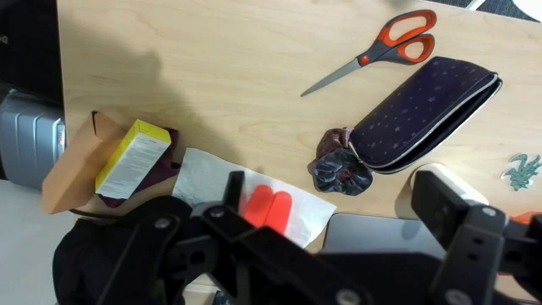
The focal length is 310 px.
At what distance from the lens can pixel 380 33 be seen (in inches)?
17.45

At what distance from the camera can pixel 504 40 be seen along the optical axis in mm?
454

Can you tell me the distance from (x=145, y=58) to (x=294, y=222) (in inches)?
14.08

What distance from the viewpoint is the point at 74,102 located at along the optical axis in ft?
1.564

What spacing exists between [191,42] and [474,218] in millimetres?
429

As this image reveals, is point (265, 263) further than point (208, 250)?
No

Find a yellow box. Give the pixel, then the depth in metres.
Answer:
(133, 158), 0.458 metres

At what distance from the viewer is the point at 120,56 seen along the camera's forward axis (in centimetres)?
45.4

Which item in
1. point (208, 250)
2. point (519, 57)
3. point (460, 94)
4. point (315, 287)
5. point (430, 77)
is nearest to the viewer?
point (315, 287)

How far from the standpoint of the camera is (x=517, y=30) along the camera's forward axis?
44.9cm

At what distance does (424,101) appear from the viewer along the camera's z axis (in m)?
0.410

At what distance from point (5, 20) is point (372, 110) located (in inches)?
43.69

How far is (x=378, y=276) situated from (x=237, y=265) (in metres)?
0.042

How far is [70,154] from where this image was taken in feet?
1.552

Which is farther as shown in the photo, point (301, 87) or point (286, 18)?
point (301, 87)

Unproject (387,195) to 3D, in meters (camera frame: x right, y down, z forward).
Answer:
(0.201, 0.075, 0.546)

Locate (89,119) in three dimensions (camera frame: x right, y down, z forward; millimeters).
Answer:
(-277, -51, 472)

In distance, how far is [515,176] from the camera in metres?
0.533
